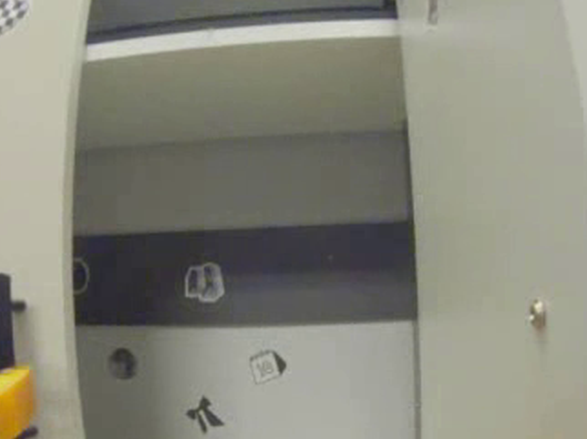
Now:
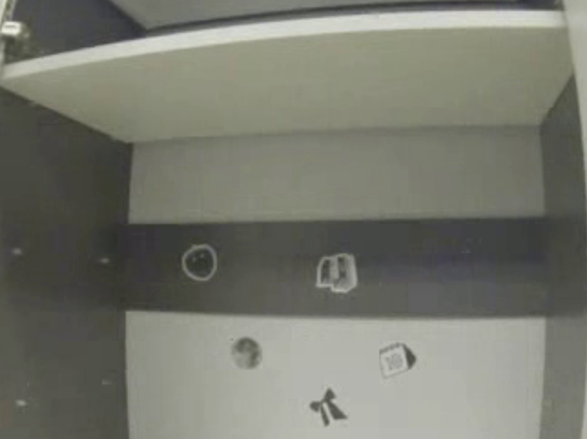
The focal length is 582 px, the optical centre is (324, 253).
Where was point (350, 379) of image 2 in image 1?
[224, 387]
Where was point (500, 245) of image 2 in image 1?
[362, 250]
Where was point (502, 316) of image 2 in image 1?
[366, 320]
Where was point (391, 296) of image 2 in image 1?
[258, 303]
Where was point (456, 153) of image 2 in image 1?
[317, 160]
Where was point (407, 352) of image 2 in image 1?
[277, 358]
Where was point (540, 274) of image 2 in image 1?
[404, 276]
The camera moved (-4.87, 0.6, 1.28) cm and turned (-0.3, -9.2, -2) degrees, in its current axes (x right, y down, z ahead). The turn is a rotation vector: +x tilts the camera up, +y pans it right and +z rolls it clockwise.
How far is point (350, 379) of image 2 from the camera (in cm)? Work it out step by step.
Same point in image 1: (224, 387)
Lens distortion: too large to triangulate
Depth ≈ 67.4 cm
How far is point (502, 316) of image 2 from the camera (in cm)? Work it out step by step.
Same point in image 1: (366, 320)
Lens distortion: too large to triangulate
Depth ≈ 63.9 cm
